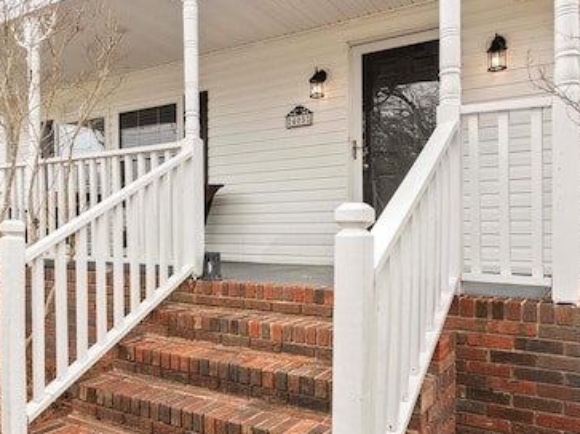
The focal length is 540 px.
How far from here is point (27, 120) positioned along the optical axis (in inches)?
142

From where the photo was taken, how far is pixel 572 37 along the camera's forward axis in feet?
8.83

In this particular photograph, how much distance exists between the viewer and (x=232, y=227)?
19.8 feet

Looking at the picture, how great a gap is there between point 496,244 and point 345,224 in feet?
9.94

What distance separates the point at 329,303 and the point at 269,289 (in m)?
0.40

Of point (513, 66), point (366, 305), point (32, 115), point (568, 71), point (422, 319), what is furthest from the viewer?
point (513, 66)

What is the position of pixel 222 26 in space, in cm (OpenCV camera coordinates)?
(-69, -192, 539)

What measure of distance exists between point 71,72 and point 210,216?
8.67 feet

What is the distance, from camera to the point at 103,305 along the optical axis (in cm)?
291

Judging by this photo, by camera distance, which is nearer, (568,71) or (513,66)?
(568,71)

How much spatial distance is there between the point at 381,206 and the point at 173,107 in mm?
2895

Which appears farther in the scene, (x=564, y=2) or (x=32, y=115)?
(x=32, y=115)

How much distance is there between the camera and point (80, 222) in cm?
280

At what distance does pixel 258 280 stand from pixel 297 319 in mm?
793

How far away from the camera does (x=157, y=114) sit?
657cm

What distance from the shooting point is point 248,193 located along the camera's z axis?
5.96 metres

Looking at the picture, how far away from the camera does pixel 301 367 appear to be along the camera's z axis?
2540 mm

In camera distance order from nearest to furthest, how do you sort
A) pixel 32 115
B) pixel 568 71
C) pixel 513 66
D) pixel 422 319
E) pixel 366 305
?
pixel 366 305 < pixel 422 319 < pixel 568 71 < pixel 32 115 < pixel 513 66

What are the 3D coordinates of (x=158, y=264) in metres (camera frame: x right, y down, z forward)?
(-0.88, 0.32, 3.51)

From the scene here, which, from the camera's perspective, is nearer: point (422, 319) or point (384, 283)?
point (384, 283)

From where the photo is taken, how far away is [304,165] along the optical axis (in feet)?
18.3

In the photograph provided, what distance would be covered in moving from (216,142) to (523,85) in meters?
3.14

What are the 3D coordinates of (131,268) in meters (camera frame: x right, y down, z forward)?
(-0.95, 0.31, 3.11)
